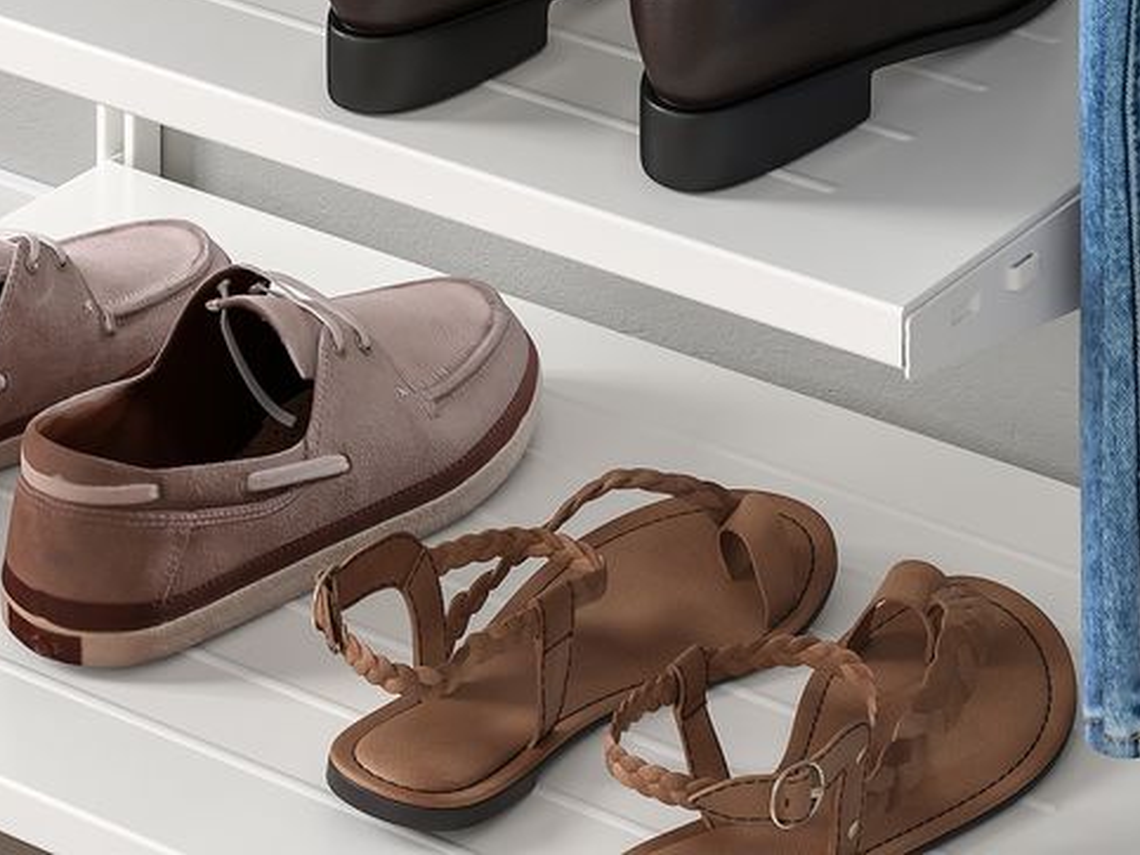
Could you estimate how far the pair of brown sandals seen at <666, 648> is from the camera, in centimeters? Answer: 167 centimeters
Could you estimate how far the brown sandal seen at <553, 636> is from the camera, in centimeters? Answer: 163 centimeters
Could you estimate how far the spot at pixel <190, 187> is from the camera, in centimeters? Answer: 206 centimeters
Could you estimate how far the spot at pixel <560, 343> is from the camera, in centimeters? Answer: 190 centimeters
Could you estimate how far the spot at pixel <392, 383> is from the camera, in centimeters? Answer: 173 centimeters
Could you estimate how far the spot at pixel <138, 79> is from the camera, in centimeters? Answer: 151 centimeters
